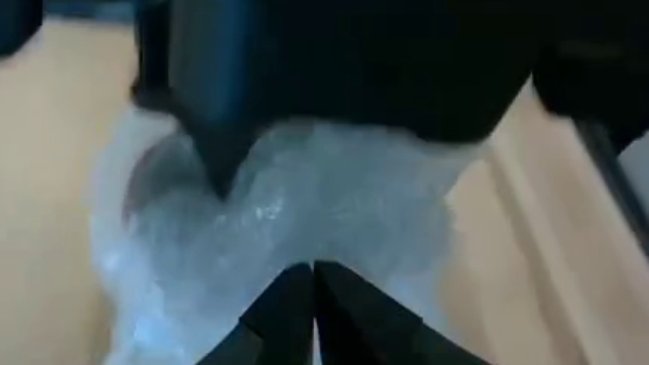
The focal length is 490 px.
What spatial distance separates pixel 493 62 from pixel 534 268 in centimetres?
25.0

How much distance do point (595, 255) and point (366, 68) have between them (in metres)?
0.29

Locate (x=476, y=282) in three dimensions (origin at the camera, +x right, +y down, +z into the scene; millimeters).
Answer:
(83, 56, 280)

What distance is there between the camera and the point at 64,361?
0.695ft

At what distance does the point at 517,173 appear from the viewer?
340mm

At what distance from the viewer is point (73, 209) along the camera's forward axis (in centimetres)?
26.1

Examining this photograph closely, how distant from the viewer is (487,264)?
0.29m

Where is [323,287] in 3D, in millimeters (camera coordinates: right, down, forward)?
(0, 19, 91)

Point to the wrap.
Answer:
(281,212)

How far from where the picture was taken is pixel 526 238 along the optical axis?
30.6 cm

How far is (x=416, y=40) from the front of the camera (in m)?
0.07

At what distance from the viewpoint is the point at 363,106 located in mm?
70

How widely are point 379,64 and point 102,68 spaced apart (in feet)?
1.06

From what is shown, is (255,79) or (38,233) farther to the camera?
(38,233)

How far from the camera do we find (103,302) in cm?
23.2

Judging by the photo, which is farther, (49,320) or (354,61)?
(49,320)

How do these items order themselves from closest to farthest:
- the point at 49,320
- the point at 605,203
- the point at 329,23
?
the point at 329,23
the point at 49,320
the point at 605,203

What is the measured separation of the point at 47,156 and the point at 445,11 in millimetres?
281
